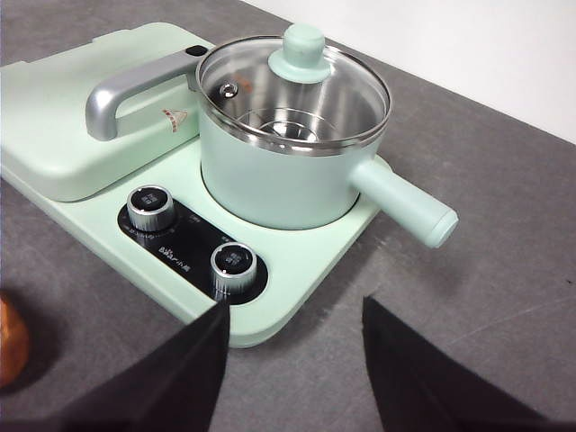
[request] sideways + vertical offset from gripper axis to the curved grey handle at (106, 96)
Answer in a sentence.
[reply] To center the curved grey handle at (106, 96) on the tool axis, the gripper moves 14.7 centimeters left and 4.3 centimeters up.
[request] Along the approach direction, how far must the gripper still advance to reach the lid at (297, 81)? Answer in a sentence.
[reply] The along-axis distance from the fingertips to the lid at (297, 81) works out to 21.4 centimeters.
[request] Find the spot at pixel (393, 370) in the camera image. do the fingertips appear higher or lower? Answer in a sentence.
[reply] In the camera image, the fingertips appear higher than the spot at pixel (393, 370).
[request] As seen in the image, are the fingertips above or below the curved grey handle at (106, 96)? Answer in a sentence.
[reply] In the image, the fingertips are below the curved grey handle at (106, 96).
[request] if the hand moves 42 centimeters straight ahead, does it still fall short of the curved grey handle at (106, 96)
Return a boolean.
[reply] False
